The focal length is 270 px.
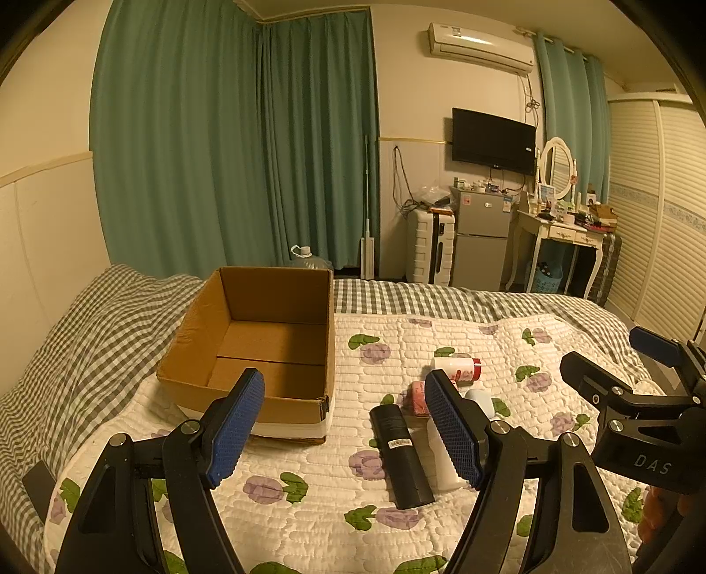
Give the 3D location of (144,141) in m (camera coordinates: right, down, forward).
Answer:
(-0.857, -0.691, 0.779)

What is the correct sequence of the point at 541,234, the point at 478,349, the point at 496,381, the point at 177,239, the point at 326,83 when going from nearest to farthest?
the point at 496,381 → the point at 478,349 → the point at 177,239 → the point at 541,234 → the point at 326,83

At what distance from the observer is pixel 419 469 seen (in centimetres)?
25.8

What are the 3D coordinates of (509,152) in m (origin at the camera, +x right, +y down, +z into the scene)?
(1.306, -1.165, 1.586)

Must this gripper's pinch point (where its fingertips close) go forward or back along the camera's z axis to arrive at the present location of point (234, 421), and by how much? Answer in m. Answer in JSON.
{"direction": "back", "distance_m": 0.046}

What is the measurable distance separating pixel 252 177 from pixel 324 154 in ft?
1.995

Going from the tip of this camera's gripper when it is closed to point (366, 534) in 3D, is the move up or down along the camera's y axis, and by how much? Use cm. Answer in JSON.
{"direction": "down", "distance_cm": 18.2}

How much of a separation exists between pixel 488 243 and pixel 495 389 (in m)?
1.616

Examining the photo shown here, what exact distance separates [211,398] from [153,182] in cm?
116.4

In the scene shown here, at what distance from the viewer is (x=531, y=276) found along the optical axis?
1.671 metres

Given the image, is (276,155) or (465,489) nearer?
(465,489)

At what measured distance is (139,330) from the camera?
1.303ft

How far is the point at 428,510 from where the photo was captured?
213 mm

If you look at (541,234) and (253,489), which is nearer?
(253,489)

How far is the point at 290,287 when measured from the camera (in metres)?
0.412

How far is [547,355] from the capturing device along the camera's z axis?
38.3 centimetres

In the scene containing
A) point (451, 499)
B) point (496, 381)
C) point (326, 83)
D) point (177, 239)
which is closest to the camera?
point (451, 499)

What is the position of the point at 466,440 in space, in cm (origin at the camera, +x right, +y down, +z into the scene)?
(4.0, 4.5, 7.3)

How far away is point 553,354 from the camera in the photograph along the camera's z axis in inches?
15.03

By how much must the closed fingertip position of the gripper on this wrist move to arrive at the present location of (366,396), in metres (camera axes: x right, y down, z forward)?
(0.033, 0.100, 0.237)

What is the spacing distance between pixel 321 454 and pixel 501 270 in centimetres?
193.7

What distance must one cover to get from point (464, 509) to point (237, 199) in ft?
6.157

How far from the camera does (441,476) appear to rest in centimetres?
24.0

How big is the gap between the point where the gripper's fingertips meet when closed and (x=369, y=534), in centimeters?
19.1

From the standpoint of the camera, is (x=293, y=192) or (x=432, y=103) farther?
(x=293, y=192)

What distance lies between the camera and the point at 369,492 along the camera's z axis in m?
0.246

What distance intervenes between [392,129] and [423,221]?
832 mm
